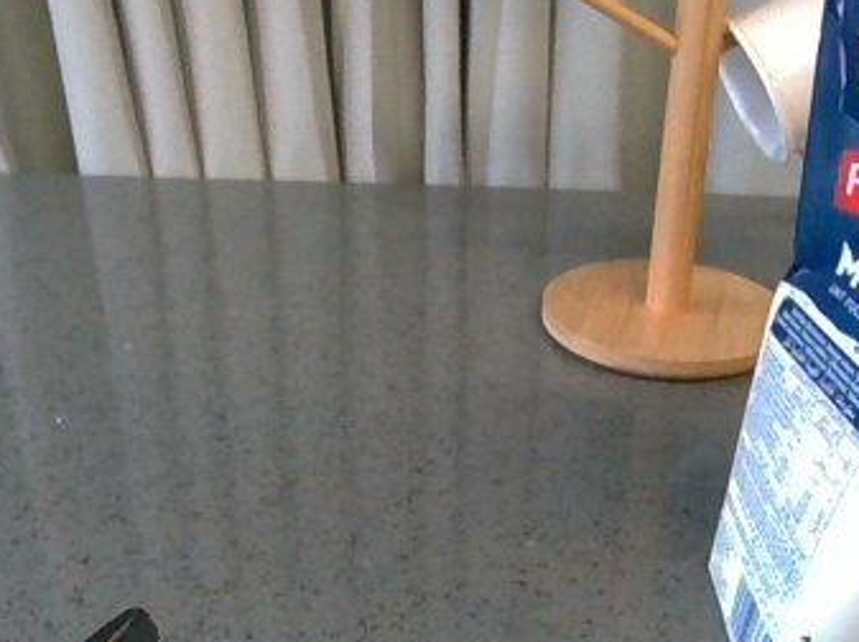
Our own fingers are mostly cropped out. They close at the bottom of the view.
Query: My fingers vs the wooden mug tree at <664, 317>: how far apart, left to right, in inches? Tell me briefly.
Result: Just about 3.3 inches to the right.
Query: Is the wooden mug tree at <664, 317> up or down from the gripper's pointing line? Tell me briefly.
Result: You'd move down.
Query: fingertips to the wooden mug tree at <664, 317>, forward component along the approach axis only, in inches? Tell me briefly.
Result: That'd be 15.4 inches.
